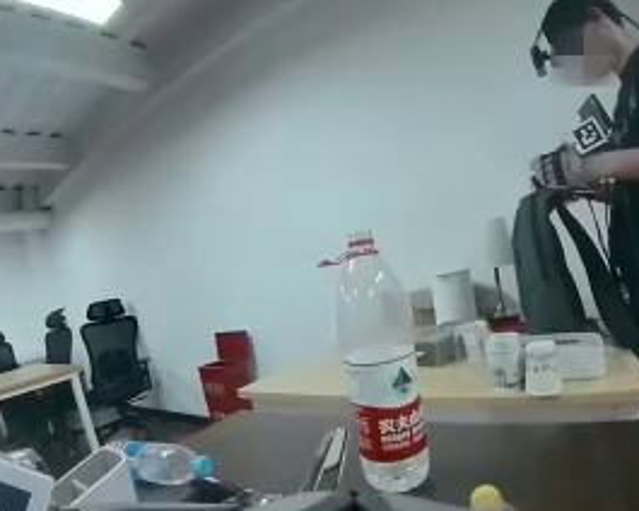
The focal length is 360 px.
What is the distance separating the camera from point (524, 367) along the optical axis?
1.943ft

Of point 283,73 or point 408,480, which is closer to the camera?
point 408,480

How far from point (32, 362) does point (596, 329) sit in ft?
16.442

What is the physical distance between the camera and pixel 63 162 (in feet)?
10.614

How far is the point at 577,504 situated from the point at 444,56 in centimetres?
174.4

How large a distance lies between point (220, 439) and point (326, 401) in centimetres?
26.4

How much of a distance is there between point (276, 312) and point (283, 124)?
106.3 centimetres

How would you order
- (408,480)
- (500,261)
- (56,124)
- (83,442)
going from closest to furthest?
(408,480) → (500,261) → (83,442) → (56,124)

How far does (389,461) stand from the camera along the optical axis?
38.1 cm

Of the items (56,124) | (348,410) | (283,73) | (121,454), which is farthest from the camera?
(56,124)

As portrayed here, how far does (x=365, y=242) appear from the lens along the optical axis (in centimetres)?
42.3

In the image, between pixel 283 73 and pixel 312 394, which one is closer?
pixel 312 394

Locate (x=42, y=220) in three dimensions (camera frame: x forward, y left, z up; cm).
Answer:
(382.1, 325.3, 47.9)

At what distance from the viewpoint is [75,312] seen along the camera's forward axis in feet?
11.747

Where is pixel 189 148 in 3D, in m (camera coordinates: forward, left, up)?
(2.406, 0.877, 0.729)

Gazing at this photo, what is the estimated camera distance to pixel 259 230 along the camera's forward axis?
2130mm

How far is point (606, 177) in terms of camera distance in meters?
0.630

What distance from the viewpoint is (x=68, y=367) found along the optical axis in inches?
87.91

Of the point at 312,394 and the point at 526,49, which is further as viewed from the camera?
the point at 526,49

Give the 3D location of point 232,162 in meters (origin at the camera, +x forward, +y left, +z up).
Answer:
(2.207, 0.529, 0.567)

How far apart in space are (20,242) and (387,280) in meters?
5.325

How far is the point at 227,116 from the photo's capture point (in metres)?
2.207

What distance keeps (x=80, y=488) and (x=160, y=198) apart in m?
2.481
